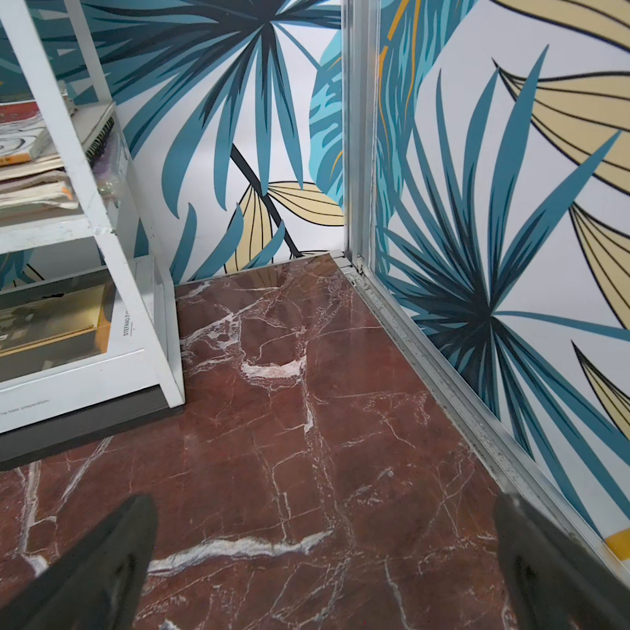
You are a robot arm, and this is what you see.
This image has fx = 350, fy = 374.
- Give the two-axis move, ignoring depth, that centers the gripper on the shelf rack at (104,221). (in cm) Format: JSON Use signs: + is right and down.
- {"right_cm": -13.1, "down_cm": -3.7}
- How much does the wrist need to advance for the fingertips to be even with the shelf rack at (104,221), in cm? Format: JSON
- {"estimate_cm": 14.7}
